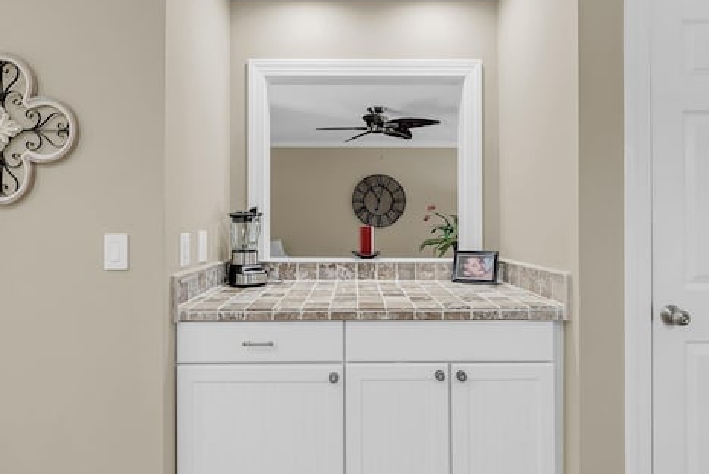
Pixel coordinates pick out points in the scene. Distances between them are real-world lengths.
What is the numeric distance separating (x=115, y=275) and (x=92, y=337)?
0.22 metres

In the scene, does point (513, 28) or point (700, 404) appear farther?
point (513, 28)

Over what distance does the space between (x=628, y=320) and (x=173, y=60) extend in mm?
1768

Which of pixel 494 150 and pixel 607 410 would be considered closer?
pixel 607 410

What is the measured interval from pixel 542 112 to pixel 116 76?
5.12 feet

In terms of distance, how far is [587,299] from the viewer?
1.73 metres

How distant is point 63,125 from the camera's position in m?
1.69

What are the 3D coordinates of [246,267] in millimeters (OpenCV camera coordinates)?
(-475, 132, 2281)

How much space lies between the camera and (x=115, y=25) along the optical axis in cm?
169

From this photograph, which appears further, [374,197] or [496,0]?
[374,197]

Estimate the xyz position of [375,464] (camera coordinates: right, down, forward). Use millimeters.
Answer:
(74, 790, 1839)

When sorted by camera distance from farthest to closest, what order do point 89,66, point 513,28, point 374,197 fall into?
point 374,197 → point 513,28 → point 89,66

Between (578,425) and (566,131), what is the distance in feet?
3.27

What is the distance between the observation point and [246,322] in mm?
1825

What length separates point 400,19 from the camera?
2.51 metres

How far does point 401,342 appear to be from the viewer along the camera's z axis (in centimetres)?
184

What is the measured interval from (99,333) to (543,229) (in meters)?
1.65

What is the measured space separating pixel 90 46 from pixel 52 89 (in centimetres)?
19

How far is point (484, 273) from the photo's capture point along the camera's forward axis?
7.89ft

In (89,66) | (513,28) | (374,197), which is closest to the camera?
(89,66)

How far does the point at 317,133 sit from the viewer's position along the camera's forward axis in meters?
3.04

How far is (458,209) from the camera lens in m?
2.68

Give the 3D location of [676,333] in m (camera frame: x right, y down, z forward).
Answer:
(1.06, 0.32, 1.73)
